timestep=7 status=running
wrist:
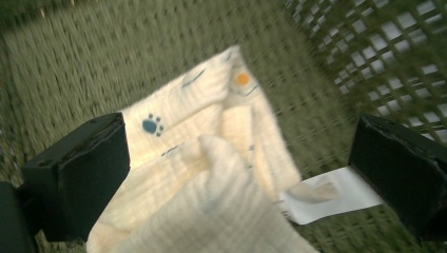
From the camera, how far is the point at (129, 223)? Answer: 16.8 cm
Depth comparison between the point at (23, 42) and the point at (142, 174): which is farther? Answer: the point at (23, 42)
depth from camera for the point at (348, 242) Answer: 16.4 cm
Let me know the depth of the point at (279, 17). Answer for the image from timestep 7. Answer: 20.5 cm
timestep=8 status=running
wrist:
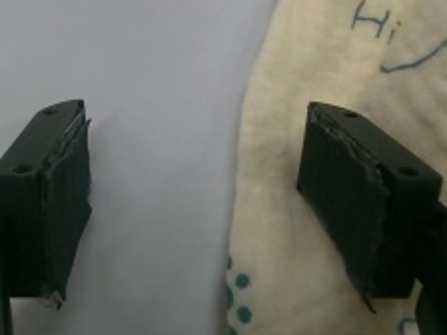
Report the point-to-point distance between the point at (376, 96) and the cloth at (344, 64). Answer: 1.5 cm
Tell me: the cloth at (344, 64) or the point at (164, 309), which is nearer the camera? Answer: the point at (164, 309)
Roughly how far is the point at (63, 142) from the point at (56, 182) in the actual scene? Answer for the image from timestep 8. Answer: 1.0 cm
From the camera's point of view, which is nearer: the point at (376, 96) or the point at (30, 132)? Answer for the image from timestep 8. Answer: the point at (30, 132)
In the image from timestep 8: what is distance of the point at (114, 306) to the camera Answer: 10.1 cm
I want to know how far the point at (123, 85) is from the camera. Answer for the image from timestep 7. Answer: 19.6 cm
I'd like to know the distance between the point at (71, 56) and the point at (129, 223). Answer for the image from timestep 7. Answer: 15.5 cm
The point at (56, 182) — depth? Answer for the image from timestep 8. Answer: 7.3 cm
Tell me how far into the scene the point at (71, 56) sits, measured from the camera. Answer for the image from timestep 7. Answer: 20.3 cm
